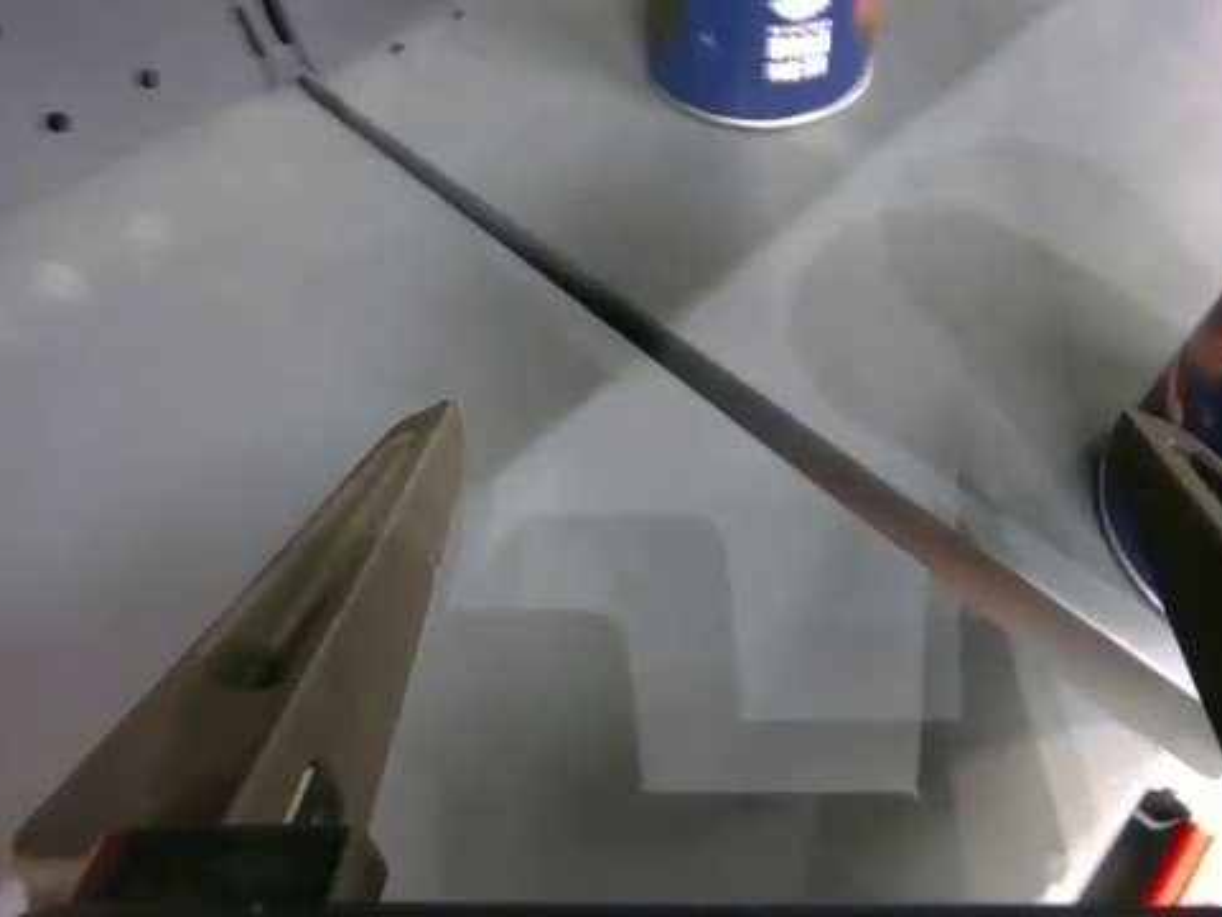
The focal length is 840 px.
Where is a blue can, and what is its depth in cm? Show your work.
Pixel: (762, 62)
Endpoints: (650, 63), (869, 63)
Apparent size = 869 - 650 = 219 px
True size ≈ 6.2 cm
Depth = focal length × true size / apparent size = 840 × 6.2 / 219 = 23.8 cm
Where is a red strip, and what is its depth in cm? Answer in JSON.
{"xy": [1192, 844], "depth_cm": 14.8}
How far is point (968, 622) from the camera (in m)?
0.172
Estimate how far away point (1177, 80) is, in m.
0.259
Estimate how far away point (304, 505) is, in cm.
18.1
